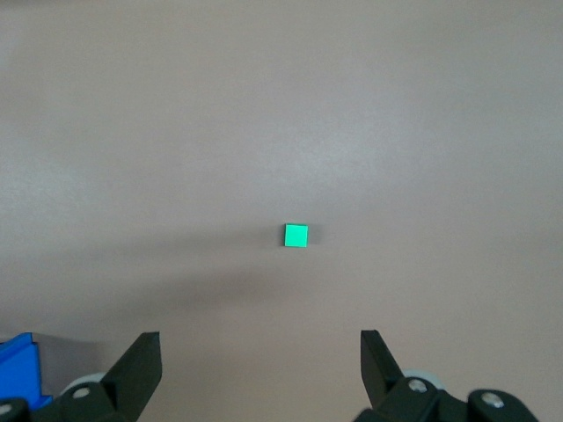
So how far is the spot at (x=415, y=396) from the spot at (x=514, y=217)? Use mm. Answer in a sentence.
The actual distance between the spot at (x=415, y=396) and the spot at (x=514, y=217) is close to 622 millimeters.
Please compute the straight-line distance between the spot at (x=502, y=274) and the spot at (x=343, y=344). Use mm. Answer in a sentence.
The distance from the spot at (x=502, y=274) to the spot at (x=343, y=344) is 311 millimeters.
Let me know the depth of the spot at (x=502, y=274). Use mm. Answer in a sentence.
Looking through the camera, the spot at (x=502, y=274) is about 604 millimeters away.
Quick one: depth of the spot at (x=31, y=262)? Use mm. Answer in a sentence.
The z-distance from the camera to the spot at (x=31, y=262) is 592 millimeters.
how far is it the spot at (x=47, y=96) to the spot at (x=57, y=47)
Use mm. Answer in a sentence.
From the spot at (x=47, y=96) to the spot at (x=57, y=47) it is 83 millimeters.
As seen in the photo, which lies farther from the camera: the spot at (x=47, y=96) or the spot at (x=415, y=396)? Answer in a sentence.
Seen from the camera, of the spot at (x=47, y=96) and the spot at (x=415, y=396) the further one is the spot at (x=47, y=96).
From the camera, how far is the spot at (x=343, y=344)? Use mm. Answer in a sentence.
The spot at (x=343, y=344) sits 610 millimeters from the camera.
Can you tell how far the spot at (x=514, y=217) is from the camera? Use mm. Answer in a sentence.
Seen from the camera, the spot at (x=514, y=217) lies at a depth of 597 millimeters.
